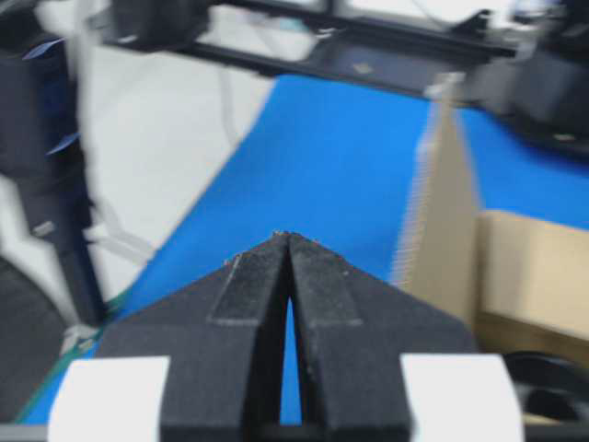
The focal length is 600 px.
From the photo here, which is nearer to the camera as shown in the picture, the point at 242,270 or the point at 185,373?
the point at 185,373

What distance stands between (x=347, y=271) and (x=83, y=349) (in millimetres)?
354

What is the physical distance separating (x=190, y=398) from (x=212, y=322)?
0.021 metres

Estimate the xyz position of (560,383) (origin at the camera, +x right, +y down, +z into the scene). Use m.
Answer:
(0.129, 0.074, 0.286)

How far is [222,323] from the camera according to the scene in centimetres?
9.7

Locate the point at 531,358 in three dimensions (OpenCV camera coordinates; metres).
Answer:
(0.119, 0.063, 0.294)

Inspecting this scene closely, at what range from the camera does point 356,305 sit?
4.14 inches

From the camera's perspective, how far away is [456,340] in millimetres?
89

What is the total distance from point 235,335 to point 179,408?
0.69 inches

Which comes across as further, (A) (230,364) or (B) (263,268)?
(B) (263,268)

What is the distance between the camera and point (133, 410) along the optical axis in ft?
0.256

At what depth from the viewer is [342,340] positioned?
0.304 ft

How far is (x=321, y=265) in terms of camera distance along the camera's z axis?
129mm

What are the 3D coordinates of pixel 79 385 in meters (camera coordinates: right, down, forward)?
(-0.028, 0.021, 0.080)

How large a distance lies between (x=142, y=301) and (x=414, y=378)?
0.416m

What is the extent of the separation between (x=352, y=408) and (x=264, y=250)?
6.7 centimetres

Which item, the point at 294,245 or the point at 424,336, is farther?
the point at 294,245

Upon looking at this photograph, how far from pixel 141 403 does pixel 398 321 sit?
4.2cm

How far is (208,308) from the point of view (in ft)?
0.345

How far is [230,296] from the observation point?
0.110m

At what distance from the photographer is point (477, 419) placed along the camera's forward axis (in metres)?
0.079
